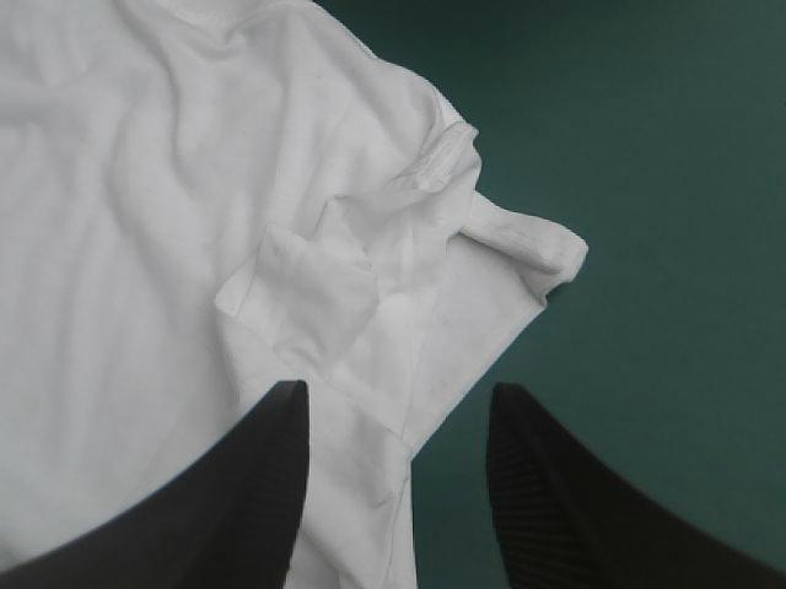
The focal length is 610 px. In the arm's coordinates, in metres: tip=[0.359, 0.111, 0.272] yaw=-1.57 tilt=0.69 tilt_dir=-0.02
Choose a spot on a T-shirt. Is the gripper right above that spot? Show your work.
T-shirt: at (243, 209)
Where the gripper would land: (385, 449)
Offset right in the image ≈ -0.079 m
Offset up in the image ≈ 0.123 m
Image right, in the arm's axes = (cos(yaw), sin(yaw)) = (cos(-1.57), sin(-1.57)) = (0.001, -1.000)
Image up, in the arm's axes = (-sin(yaw), cos(yaw)) = (1.000, 0.001)
Move = offset right * image right + offset up * image up = -0.079 * (0.001, -1.000) + 0.123 * (1.000, 0.001) = (0.123, 0.079) m
Target = tip + move = (0.359, 0.111) + (0.123, 0.079) = (0.482, 0.190) m
Length of the move = sqrt(0.123^2 + 0.079^2) = 0.146 m
Lined up (within 0.02 m)? 0.146 >= 0.02, so no
